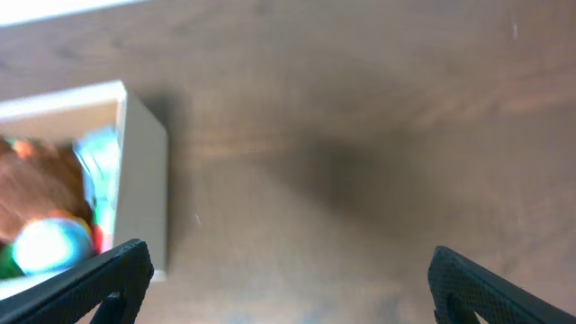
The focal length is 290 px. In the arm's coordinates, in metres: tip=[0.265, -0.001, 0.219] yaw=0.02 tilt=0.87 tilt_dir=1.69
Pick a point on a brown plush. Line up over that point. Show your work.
Brown plush: at (40, 174)
Where the gripper would land: (311, 287)
Offset right in the picture ≈ -0.277 m
Offset up in the picture ≈ 0.105 m
Picture right, in the arm's axes = (cos(yaw), sin(yaw)) = (cos(0.02), sin(0.02)) = (1.000, 0.020)
Picture up, in the arm's axes = (-sin(yaw), cos(yaw)) = (-0.020, 1.000)
Move = offset right × picture right + offset up × picture up = -0.277 × (1.000, 0.020) + 0.105 × (-0.020, 1.000) = (-0.279, 0.099) m
New position = tip + move = (0.265, -0.001) + (-0.279, 0.099) = (-0.014, 0.098) m
Distance to move = √((-0.279)² + 0.099²) = 0.296 m
Lined up before the move (within 0.02 m)? 0.296 ≥ 0.02, so no
